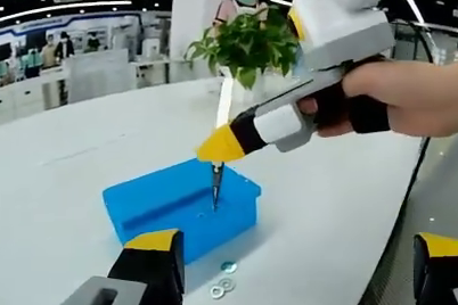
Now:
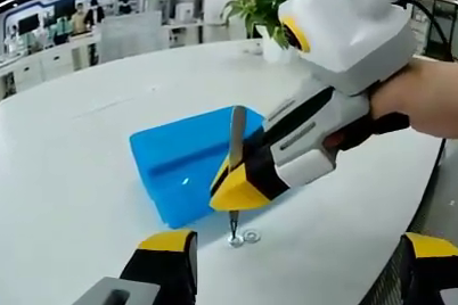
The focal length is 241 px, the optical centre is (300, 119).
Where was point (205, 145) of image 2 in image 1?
[177, 196]
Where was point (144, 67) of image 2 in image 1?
[112, 110]
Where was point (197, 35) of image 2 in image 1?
[164, 73]
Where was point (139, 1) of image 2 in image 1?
[107, 35]
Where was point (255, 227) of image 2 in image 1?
[232, 275]
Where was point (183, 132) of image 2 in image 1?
[155, 185]
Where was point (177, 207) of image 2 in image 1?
hidden
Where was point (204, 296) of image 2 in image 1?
out of view
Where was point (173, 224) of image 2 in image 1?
hidden
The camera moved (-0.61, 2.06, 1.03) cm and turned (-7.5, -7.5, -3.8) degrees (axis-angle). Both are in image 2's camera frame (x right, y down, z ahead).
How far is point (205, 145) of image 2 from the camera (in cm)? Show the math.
In image 1: (177, 196)
Lens distortion: too large to triangulate
Depth by eye ≈ 30.9 cm
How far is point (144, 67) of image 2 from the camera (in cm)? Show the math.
In image 1: (112, 110)
Lens distortion: too large to triangulate
Depth by eye ≈ 69.0 cm
